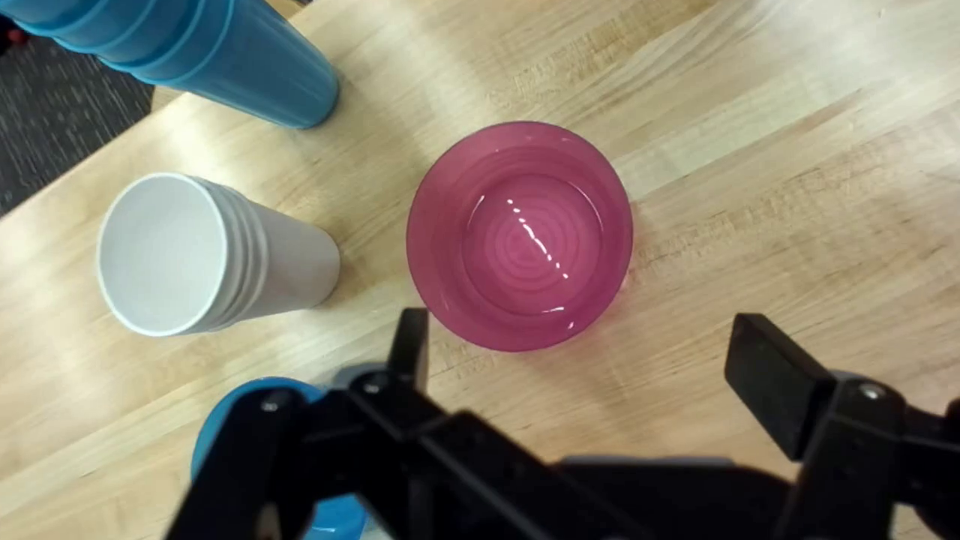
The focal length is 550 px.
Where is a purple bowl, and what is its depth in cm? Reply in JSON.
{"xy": [521, 236], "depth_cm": 32.2}
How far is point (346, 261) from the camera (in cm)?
36.0
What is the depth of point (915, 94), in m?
0.27
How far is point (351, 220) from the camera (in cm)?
36.1
